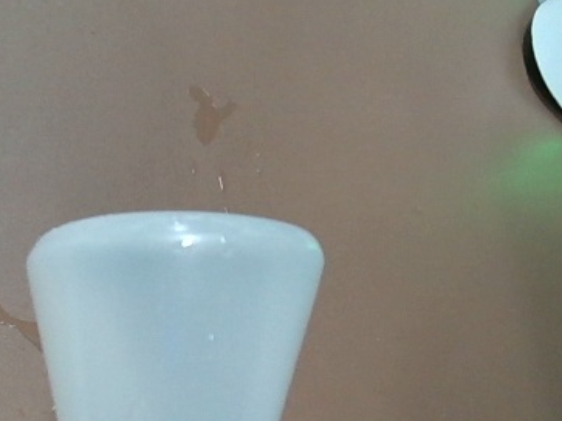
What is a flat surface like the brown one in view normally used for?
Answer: Putting things on
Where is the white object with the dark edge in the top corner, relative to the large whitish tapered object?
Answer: It is above and to the right of the large whitish tapered object.
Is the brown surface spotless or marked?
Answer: Marked with wet-looking splotches
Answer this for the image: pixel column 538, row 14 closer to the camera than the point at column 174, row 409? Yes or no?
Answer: no
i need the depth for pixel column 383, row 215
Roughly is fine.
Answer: 17 inches
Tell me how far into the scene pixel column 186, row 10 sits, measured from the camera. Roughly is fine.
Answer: 16 inches
